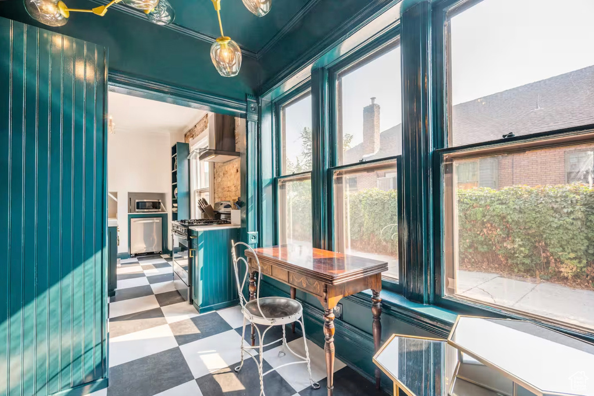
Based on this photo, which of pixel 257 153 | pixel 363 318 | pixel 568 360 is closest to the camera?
pixel 568 360

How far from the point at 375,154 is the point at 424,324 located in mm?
1183

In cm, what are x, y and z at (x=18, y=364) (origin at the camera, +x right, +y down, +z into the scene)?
(-166, 99, 159)

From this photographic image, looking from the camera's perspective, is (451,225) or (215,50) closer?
(215,50)

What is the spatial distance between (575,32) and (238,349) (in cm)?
289

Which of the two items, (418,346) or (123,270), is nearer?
(418,346)

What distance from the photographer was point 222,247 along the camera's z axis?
3211mm

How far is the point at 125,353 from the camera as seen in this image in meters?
2.22

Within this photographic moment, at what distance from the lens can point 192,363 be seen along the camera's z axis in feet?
6.84

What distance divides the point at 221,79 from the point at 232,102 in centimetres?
24

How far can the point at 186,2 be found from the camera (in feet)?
7.25

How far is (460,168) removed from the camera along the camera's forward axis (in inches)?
61.1

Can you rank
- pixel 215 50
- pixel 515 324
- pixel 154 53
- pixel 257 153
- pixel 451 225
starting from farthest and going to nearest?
pixel 257 153 → pixel 154 53 → pixel 451 225 → pixel 215 50 → pixel 515 324

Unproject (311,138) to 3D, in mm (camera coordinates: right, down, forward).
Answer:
(142, -591, 2672)

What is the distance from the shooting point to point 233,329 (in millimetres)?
2650

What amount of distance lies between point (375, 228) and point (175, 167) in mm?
5508

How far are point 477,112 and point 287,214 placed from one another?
2037 millimetres

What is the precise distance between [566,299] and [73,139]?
2846mm

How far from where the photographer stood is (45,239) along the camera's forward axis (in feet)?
5.45

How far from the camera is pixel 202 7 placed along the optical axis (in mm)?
2275

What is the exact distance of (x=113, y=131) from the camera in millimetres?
4680

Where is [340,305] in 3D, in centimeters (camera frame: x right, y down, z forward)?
(35, 85, 211)

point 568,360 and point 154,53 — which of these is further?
point 154,53
